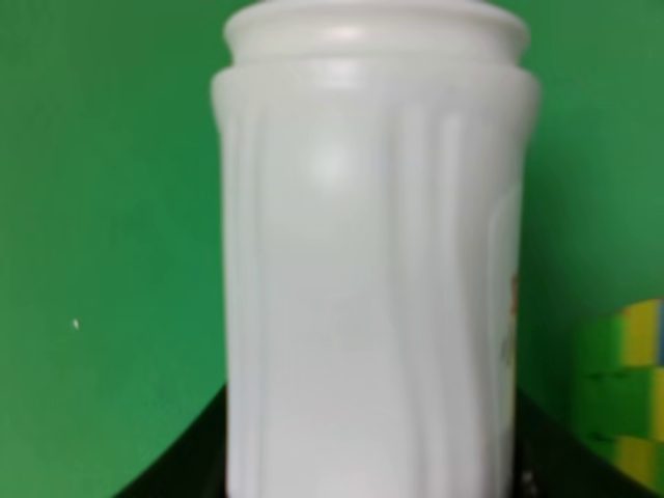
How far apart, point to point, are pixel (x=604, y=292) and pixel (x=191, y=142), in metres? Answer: 0.111 metres
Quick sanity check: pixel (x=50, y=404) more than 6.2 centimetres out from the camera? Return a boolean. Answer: True
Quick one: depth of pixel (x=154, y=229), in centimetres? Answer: 16.0 centimetres
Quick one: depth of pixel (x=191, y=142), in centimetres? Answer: 16.4 centimetres
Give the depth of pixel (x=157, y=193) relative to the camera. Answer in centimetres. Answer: 16.1 centimetres
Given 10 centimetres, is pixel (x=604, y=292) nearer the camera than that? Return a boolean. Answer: False
